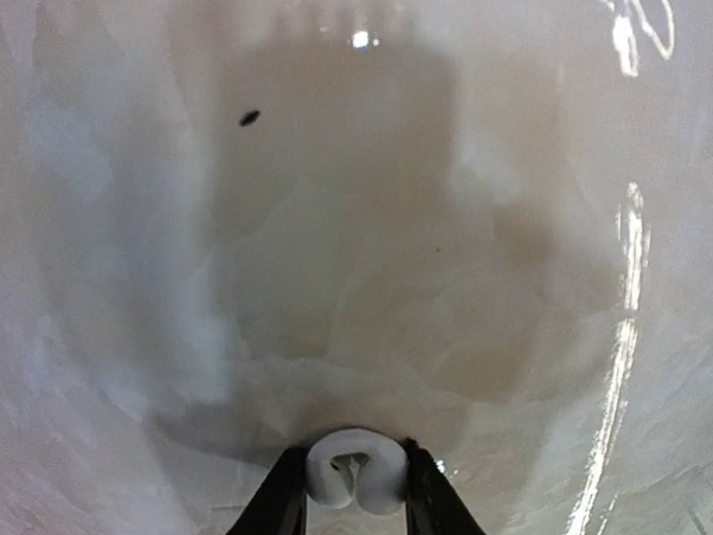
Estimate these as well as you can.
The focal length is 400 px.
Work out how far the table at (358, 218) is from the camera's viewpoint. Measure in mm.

Approximately 69 mm.

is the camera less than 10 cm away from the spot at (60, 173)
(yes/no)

yes

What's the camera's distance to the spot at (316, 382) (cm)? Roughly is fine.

I'd estimate 8 cm.

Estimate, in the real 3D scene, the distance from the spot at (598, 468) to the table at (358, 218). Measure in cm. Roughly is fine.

I get 11 cm.

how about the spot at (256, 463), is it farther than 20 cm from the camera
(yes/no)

no

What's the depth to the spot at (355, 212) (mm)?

Around 68 mm.

